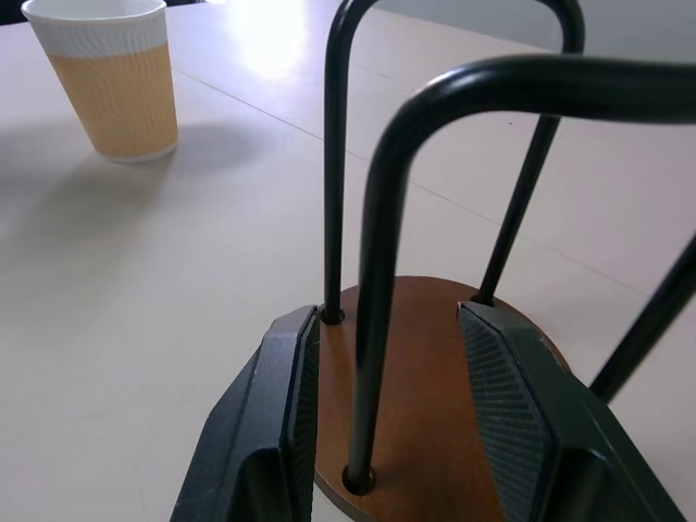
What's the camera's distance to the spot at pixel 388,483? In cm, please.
~12 cm
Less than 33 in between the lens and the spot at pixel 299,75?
yes
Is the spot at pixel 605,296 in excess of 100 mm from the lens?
yes
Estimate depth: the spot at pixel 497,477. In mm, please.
~77 mm
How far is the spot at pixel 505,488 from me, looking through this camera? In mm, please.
~74 mm
